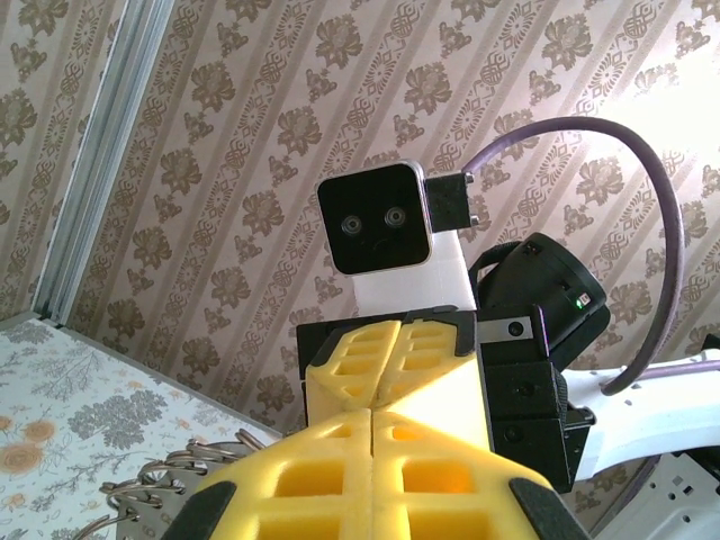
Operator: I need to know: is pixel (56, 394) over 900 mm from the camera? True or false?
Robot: false
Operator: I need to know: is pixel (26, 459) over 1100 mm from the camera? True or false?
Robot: false
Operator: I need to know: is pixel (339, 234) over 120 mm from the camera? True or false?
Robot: true
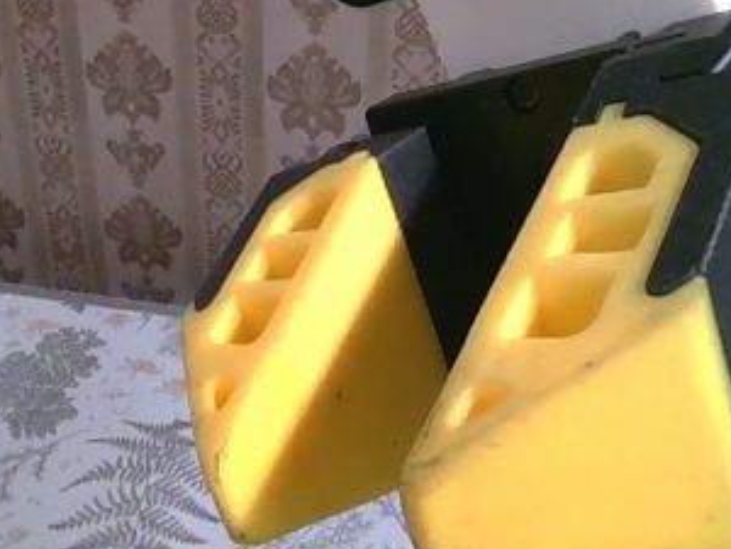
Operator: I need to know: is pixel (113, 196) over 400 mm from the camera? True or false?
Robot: true
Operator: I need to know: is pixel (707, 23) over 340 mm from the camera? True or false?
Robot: false
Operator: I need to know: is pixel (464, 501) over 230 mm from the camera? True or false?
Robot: false
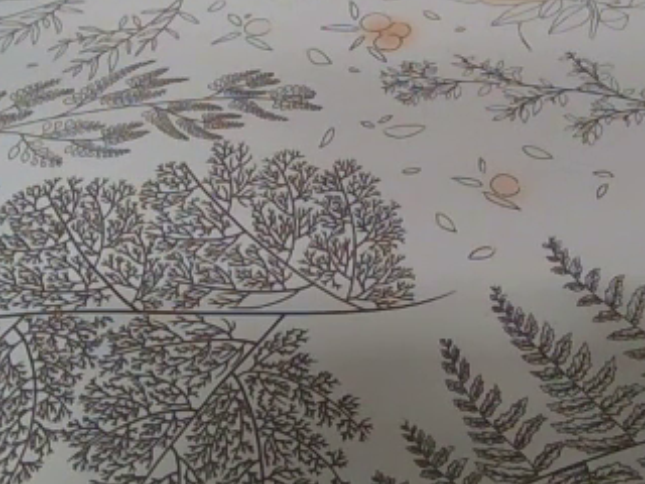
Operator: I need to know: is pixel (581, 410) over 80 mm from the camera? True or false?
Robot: true
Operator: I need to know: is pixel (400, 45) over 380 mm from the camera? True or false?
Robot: false
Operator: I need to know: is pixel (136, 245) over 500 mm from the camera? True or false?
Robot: false
